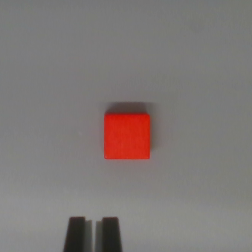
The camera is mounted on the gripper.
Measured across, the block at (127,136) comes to 4 cm.
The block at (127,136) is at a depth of 44 cm.
